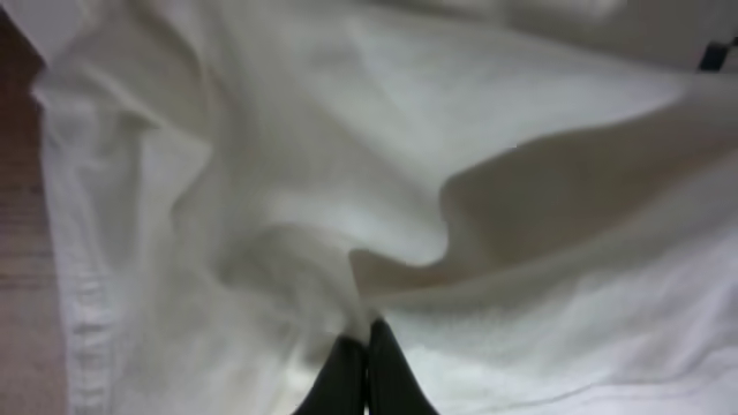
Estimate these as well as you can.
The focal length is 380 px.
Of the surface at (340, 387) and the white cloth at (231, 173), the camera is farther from the white cloth at (231, 173).
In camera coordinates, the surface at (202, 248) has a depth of 101 millimeters.
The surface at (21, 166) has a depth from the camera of 92 millimeters.
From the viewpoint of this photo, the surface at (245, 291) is 106 millimeters away.
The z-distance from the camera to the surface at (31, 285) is 108 millimeters.
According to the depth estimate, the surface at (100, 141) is 90 millimeters from the camera.
